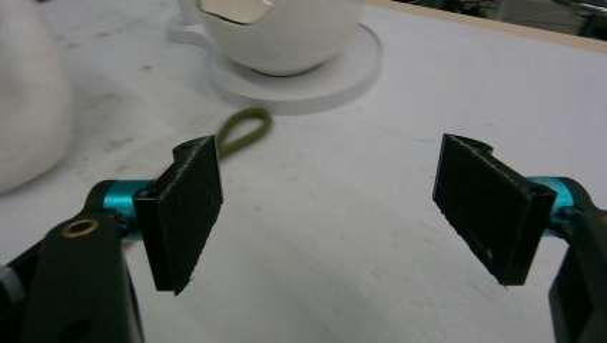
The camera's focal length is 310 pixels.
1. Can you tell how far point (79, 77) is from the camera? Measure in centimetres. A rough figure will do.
Along the camera's viewing axis, point (79, 77) is 32 cm out.
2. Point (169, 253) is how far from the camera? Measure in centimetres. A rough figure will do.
The camera sees point (169, 253) at a depth of 8 cm.
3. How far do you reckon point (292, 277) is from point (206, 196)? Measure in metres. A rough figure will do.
The distance from point (292, 277) to point (206, 196) is 0.08 m.
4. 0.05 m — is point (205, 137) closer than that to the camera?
nope
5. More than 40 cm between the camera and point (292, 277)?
nope
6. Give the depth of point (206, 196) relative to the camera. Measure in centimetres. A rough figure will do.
The camera sees point (206, 196) at a depth of 10 cm.
